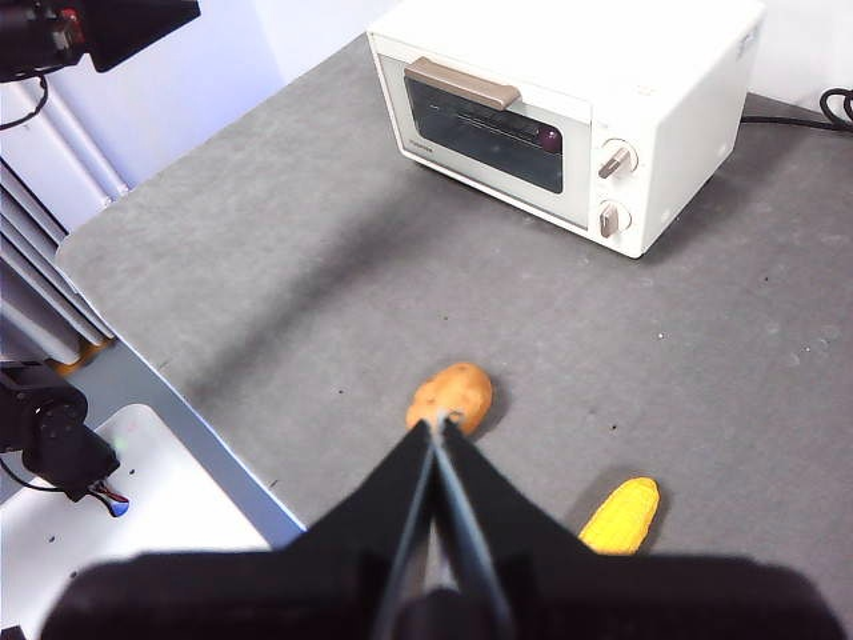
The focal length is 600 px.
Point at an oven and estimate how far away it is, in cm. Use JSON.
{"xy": [587, 55], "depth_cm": 56.9}
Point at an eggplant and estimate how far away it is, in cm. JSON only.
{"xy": [549, 138], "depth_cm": 60.1}
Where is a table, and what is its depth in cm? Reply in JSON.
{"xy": [268, 240], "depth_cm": 79.0}
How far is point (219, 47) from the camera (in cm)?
152.8
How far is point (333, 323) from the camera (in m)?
0.690
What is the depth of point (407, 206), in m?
0.788
